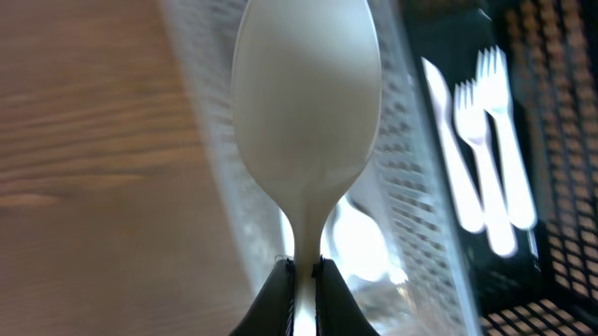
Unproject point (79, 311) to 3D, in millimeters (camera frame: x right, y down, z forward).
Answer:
(-200, 129, 271)

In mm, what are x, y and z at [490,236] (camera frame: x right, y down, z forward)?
(172, 61, 273)

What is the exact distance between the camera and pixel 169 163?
10.48 inches

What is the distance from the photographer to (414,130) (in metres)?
0.186

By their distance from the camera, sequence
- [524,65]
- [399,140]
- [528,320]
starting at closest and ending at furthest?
[399,140] → [524,65] → [528,320]

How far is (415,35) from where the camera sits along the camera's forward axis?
0.258 meters

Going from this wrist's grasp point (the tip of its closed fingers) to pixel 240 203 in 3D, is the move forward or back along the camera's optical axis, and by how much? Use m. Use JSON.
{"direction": "forward", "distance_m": 0.175}

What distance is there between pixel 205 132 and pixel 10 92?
6.58 inches

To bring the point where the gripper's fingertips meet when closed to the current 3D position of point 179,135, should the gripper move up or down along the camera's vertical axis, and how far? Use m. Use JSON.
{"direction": "up", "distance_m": 0.063}

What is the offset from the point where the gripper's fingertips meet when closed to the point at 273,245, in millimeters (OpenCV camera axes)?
(-24, 35, 177)

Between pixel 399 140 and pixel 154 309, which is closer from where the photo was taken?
pixel 399 140

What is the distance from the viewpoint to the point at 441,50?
0.259 m

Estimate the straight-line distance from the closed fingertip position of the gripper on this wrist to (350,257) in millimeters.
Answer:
190

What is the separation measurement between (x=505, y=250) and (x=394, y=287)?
0.350 ft

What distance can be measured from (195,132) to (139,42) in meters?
0.090

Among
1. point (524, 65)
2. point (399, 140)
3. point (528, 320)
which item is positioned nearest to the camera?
point (399, 140)

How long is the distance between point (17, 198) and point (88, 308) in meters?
0.115

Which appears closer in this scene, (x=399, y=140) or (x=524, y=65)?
(x=399, y=140)

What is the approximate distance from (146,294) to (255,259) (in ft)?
0.341

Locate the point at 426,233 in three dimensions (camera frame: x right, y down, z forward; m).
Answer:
(0.087, 0.045, 0.210)

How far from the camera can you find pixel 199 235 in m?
0.272

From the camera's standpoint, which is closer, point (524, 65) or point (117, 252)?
point (524, 65)

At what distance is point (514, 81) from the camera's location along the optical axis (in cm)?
25.0

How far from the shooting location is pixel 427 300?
25.1 centimetres

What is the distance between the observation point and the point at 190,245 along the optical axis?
27.2 centimetres

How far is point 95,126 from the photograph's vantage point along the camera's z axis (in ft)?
0.857

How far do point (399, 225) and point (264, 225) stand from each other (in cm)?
11.7
